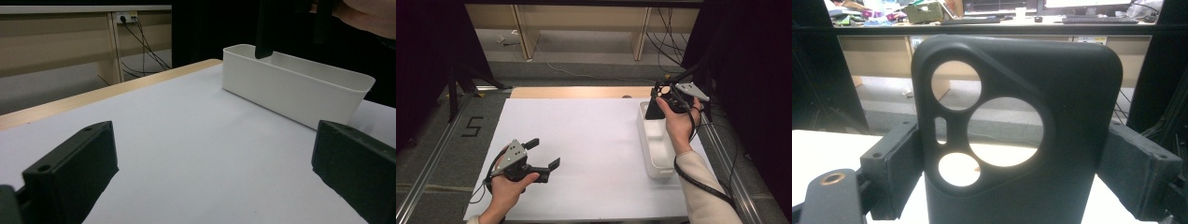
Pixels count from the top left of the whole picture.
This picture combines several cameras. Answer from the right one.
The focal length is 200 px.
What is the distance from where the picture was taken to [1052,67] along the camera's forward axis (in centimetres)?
7.0

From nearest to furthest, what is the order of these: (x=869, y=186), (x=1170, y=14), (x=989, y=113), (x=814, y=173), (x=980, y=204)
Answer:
(x=869, y=186)
(x=980, y=204)
(x=814, y=173)
(x=1170, y=14)
(x=989, y=113)

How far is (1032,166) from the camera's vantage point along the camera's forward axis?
0.267ft

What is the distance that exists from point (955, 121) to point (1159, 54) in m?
1.25

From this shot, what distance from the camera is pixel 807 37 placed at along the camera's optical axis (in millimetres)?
1111

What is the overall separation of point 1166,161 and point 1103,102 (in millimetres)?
25

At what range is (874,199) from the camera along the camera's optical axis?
0.07m

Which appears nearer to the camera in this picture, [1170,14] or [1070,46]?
[1070,46]

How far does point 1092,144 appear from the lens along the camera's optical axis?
0.08 metres

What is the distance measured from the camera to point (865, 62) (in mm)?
1691

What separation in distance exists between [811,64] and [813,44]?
0.428 feet

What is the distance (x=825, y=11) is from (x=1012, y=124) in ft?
4.50

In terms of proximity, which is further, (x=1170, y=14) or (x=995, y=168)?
(x=1170, y=14)

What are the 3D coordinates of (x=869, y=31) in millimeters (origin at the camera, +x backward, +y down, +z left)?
(-1053, -423, 631)

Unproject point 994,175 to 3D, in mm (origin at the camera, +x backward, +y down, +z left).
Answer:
(-83, 26, -2)

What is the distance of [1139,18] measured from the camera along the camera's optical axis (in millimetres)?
1422

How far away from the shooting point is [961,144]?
8.0 centimetres

